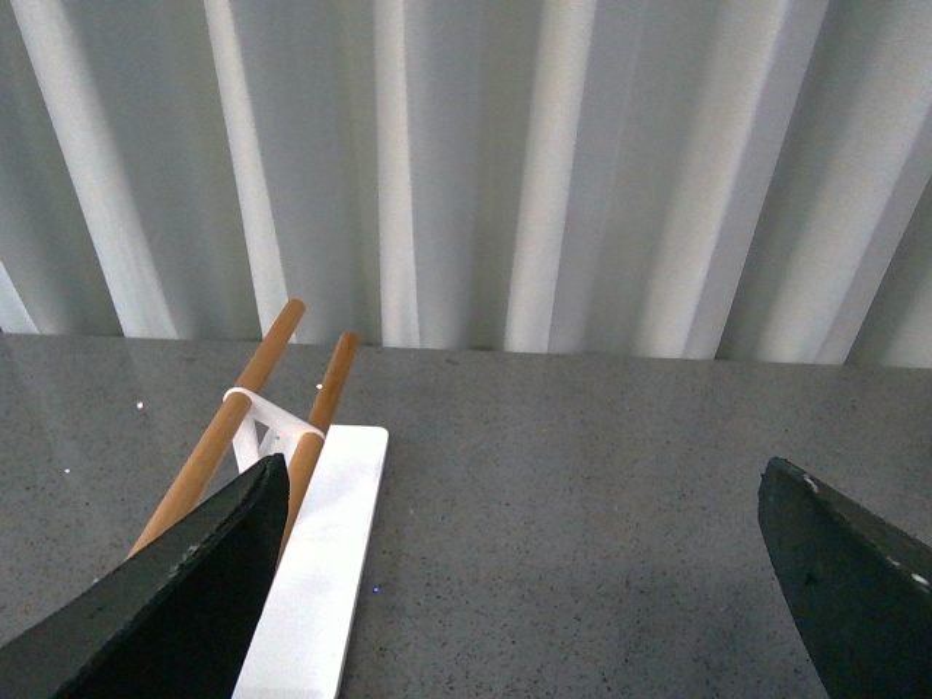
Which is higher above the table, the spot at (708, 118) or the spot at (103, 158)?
the spot at (708, 118)
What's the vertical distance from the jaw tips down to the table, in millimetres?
273 mm
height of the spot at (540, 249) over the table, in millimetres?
129 mm
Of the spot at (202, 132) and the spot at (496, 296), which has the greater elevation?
the spot at (202, 132)
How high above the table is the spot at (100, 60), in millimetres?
291 mm
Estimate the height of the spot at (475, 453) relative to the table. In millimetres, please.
0 mm
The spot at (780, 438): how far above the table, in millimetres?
0 mm
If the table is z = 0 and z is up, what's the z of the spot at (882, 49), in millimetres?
329 mm
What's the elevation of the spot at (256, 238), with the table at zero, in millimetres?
132 mm
